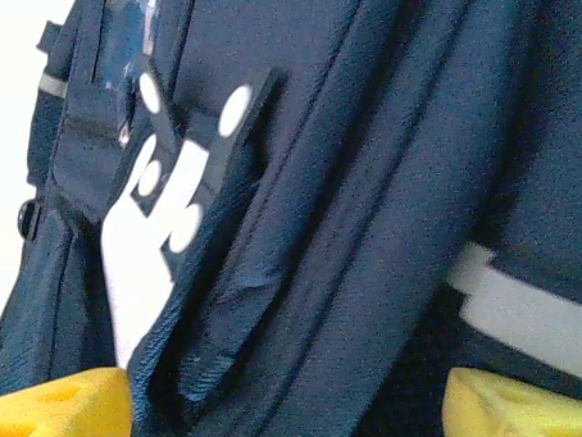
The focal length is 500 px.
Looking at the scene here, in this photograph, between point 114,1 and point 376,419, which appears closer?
point 376,419

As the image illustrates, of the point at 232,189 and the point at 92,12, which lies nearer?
the point at 232,189

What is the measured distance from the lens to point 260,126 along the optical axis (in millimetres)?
123

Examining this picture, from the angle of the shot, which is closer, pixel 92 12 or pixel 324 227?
pixel 324 227

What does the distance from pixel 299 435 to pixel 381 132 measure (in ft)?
0.199

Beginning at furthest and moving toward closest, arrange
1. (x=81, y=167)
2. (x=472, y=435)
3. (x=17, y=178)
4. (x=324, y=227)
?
1. (x=17, y=178)
2. (x=81, y=167)
3. (x=324, y=227)
4. (x=472, y=435)

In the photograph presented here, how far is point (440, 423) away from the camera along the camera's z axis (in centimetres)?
9.9

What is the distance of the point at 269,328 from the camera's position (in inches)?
4.24

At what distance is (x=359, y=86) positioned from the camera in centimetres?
10.0

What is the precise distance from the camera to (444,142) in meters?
0.093

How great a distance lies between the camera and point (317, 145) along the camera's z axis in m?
0.101

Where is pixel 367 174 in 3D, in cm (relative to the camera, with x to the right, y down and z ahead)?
(1.5, -0.9, 9.9)

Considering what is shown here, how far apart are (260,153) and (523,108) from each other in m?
0.057

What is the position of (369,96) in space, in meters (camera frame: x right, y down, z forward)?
(0.016, -0.025, 0.101)

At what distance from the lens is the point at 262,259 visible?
0.104 metres

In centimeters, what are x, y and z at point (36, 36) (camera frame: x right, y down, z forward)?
(-27.4, -19.6, 52.7)

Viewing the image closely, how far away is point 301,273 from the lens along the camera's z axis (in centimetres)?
10.5

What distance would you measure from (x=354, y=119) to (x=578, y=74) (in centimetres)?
4.1

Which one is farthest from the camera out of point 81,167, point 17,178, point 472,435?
point 17,178

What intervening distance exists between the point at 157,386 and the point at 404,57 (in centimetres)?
9.0

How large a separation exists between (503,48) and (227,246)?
0.069 meters

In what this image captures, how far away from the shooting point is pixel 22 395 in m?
0.078

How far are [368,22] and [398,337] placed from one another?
0.061 meters
